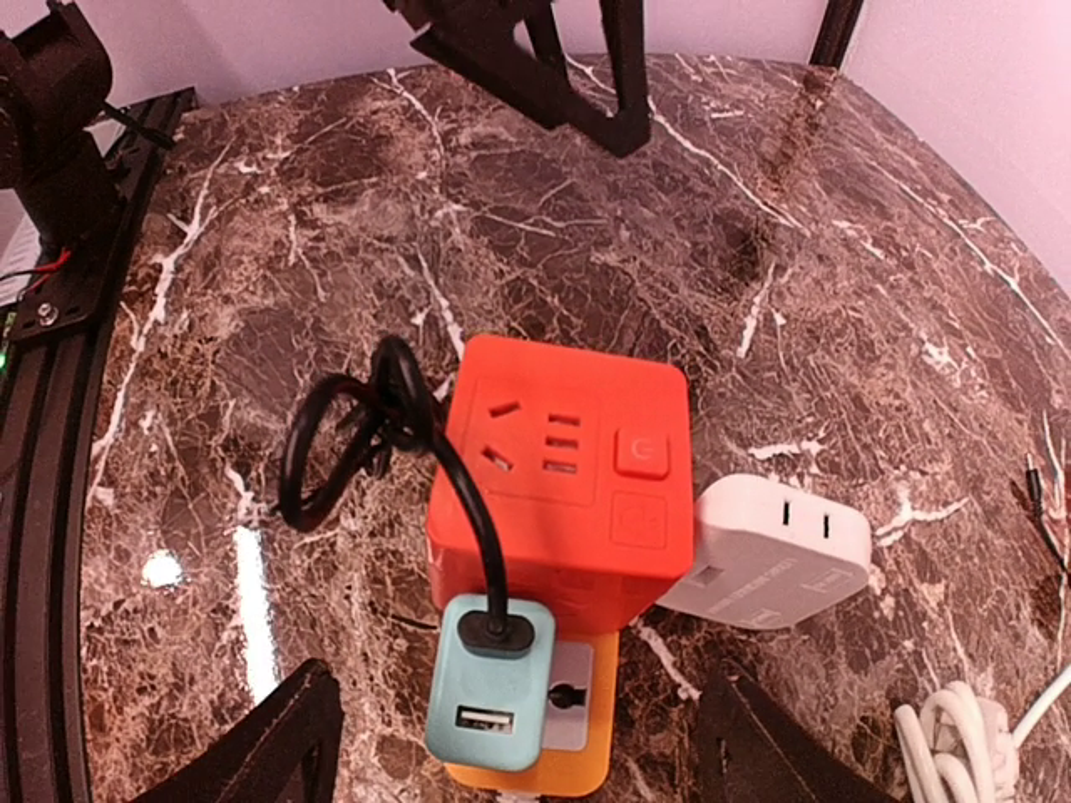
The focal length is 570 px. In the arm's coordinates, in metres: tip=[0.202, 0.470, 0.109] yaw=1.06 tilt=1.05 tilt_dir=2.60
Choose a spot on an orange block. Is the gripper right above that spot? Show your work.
Orange block: pixel (569, 765)
Where the gripper would land: (516, 703)
Offset right in the picture ~ 0.017 m
Offset up in the picture ~ -0.016 m
Picture right, in the arm's axes = (cos(yaw), sin(yaw)) = (cos(1.06), sin(1.06)) = (0.489, 0.872)
Picture up, in the arm's axes = (-sin(yaw), cos(yaw)) = (-0.872, 0.489)
Move = offset right * picture right + offset up * picture up = 0.017 * (0.489, 0.872) + (-0.016) * (-0.872, 0.489) = (0.022, 0.007) m
Goal = tip + move = (0.202, 0.470) + (0.022, 0.007) = (0.224, 0.477) m
Distance to move = sqrt(0.022**2 + 0.007**2) = 0.023 m
Lined up (within 0.02 m)? 0.023 >= 0.02, so no
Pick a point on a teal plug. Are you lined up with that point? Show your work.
Teal plug: pixel (487, 683)
Where the gripper would land: (516, 703)
Offset right in the picture ~ -0.006 m
Offset up in the picture ~ 0.005 m
Picture right, in the arm's axes = (cos(yaw), sin(yaw)) = (cos(1.06), sin(1.06)) = (0.489, 0.872)
Picture up, in the arm's axes = (-sin(yaw), cos(yaw)) = (-0.872, 0.489)
Move = offset right * picture right + offset up * picture up = -0.006 * (0.489, 0.872) + 0.005 * (-0.872, 0.489) = (-0.007, -0.003) m
Goal = tip + move = (0.202, 0.470) + (-0.007, -0.003) = (0.195, 0.467) m
Distance to move = sqrt((-0.007)**2 + (-0.003)**2) = 0.008 m
Lined up (within 0.02 m)? 0.008 < 0.02, so yes
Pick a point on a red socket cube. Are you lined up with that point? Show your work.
Red socket cube: pixel (561, 477)
Where the gripper would land: (516, 703)
Offset right in the picture ~ 0.009 m
Offset up in the picture ~ 0.047 m
Picture right, in the arm's axes = (cos(yaw), sin(yaw)) = (cos(1.06), sin(1.06)) = (0.489, 0.872)
Picture up, in the arm's axes = (-sin(yaw), cos(yaw)) = (-0.872, 0.489)
Move = offset right * picture right + offset up * picture up = 0.009 * (0.489, 0.872) + 0.047 * (-0.872, 0.489) = (-0.037, 0.031) m
Goal = tip + move = (0.202, 0.470) + (-0.037, 0.031) = (0.165, 0.501) m
Distance to move = sqrt((-0.037)**2 + 0.031**2) = 0.048 m
Lined up (within 0.02 m)? 0.048 >= 0.02, so no
